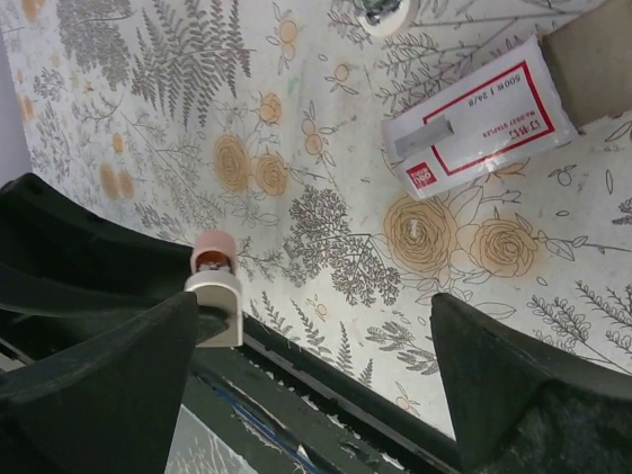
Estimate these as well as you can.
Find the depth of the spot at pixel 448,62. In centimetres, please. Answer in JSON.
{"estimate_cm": 18.3}
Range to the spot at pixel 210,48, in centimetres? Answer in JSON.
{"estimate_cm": 28.6}
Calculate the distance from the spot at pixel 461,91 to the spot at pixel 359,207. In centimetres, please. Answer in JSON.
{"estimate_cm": 8.6}
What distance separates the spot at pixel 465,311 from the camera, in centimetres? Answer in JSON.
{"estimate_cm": 12.0}
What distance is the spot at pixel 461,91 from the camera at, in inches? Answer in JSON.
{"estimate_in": 6.5}
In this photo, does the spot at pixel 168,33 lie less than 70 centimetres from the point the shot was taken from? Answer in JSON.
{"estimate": true}
